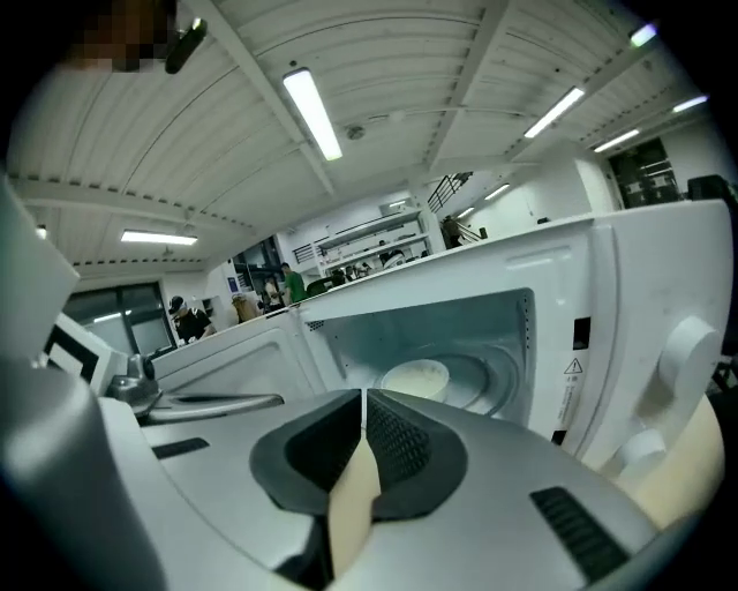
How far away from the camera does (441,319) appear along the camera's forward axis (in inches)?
15.65

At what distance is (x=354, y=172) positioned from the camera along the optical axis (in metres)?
2.688

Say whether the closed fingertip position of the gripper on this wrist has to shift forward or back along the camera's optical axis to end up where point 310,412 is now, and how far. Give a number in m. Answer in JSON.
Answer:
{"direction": "back", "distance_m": 0.034}

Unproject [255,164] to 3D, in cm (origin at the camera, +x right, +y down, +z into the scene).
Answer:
(-140.3, -173.7, 165.6)

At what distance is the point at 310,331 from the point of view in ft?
0.910

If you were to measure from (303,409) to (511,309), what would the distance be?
0.387 m

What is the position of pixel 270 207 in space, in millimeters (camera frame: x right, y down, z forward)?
(-1780, -1755, 2787)

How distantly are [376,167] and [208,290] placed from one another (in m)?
4.458

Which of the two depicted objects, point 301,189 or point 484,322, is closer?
point 484,322

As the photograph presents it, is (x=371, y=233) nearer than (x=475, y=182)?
Yes

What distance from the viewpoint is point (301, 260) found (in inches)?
209.98

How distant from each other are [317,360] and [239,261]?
5718 mm

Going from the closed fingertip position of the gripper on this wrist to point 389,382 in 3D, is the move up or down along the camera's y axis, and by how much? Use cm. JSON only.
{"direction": "down", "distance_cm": 7.1}

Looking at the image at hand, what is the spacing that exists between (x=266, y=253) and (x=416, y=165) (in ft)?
16.045

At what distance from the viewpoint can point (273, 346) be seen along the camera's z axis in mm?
241

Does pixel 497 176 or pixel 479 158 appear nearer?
pixel 479 158

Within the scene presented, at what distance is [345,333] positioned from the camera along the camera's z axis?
0.342m

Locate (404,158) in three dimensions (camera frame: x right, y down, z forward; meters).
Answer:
(0.686, -2.578, 2.607)

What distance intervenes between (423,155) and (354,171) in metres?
1.340

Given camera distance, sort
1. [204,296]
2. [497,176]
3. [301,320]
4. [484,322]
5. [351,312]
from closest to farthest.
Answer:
[351,312] < [301,320] < [484,322] < [204,296] < [497,176]

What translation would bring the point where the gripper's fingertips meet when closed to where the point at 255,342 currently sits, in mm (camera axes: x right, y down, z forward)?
(-148, 4, 112)

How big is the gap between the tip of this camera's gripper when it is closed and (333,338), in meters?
0.214

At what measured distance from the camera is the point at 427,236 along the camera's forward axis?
9.697 ft

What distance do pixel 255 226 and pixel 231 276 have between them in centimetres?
169.6

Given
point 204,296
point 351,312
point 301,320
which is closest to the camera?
point 351,312

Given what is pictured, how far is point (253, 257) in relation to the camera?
482.1 cm

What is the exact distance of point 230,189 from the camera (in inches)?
73.09
